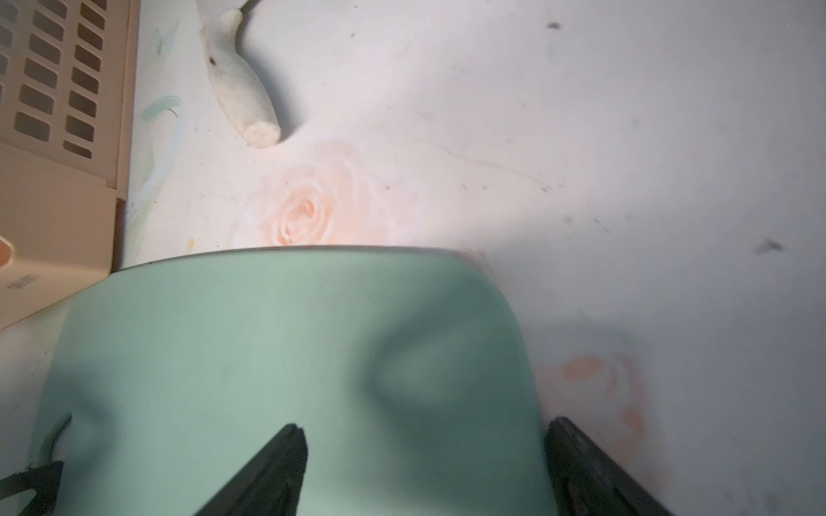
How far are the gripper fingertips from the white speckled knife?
17.7cm

